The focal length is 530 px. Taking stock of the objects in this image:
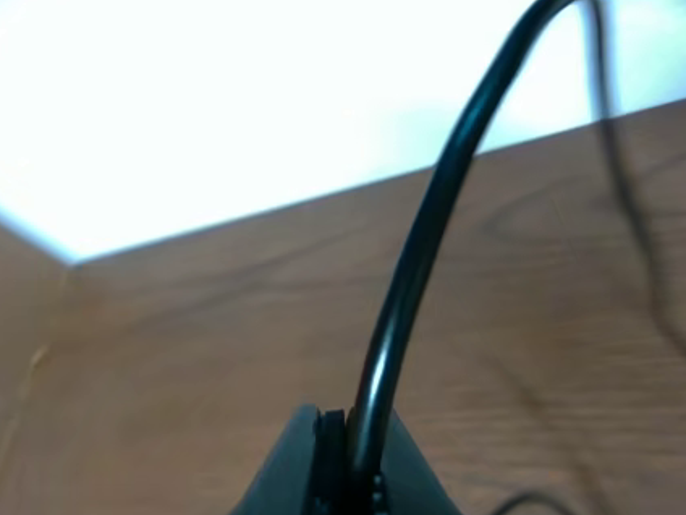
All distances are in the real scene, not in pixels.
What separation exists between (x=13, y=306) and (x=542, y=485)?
26.33 inches

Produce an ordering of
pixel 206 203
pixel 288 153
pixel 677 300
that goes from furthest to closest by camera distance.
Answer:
pixel 206 203 > pixel 288 153 > pixel 677 300

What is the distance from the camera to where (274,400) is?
1.769 feet

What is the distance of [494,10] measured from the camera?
446 mm

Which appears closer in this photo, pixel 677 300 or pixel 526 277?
pixel 677 300

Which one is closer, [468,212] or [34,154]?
[468,212]

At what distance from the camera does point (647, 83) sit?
509 millimetres

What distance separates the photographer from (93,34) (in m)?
0.472

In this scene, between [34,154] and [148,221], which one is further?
[148,221]

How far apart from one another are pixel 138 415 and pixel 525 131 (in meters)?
0.532

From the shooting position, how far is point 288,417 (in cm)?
52.4

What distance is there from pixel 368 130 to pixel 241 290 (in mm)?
239

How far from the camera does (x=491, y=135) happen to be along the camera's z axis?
569 mm

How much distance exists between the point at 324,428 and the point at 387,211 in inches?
20.83

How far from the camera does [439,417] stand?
46.5cm

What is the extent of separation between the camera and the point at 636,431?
1.314 feet

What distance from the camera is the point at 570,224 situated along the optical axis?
0.506 m

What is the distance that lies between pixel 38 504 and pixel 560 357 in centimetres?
58.0

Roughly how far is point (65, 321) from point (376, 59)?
1.828 ft

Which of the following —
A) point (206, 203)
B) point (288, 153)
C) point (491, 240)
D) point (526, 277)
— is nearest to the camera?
point (526, 277)

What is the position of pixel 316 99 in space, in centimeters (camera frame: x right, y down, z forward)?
(-2.7, -16.0, 53.0)

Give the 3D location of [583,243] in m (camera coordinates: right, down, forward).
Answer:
(0.226, -0.013, 0.491)

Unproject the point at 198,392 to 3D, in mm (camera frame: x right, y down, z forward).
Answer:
(-159, 148, 582)
